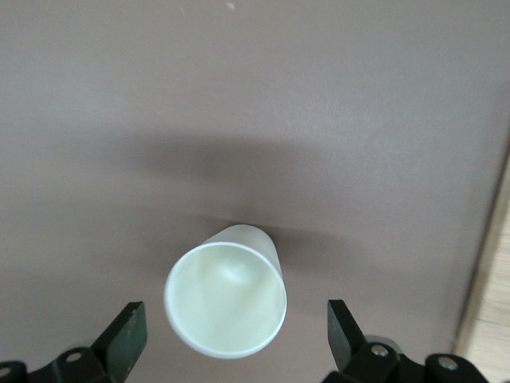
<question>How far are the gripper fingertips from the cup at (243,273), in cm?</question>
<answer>9.7cm</answer>
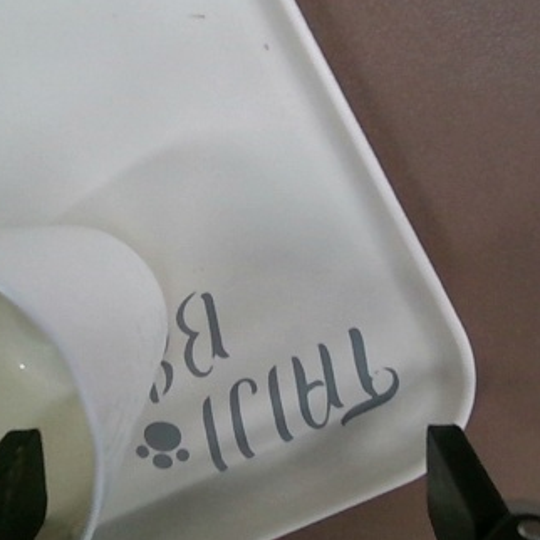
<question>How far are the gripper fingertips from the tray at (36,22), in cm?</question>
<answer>13.0cm</answer>
